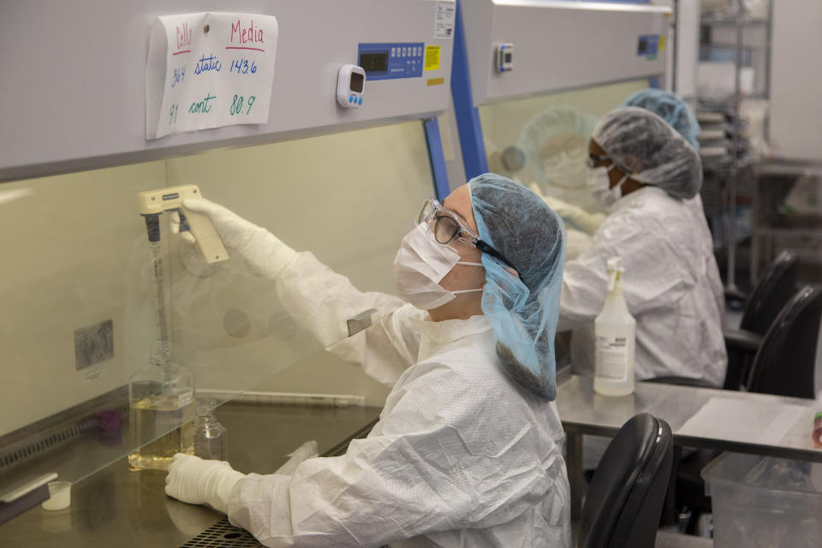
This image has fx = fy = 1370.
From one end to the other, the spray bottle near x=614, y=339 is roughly 0.3 meters.
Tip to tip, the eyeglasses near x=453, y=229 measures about 0.2 meters.
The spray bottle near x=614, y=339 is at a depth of 2.8 meters.
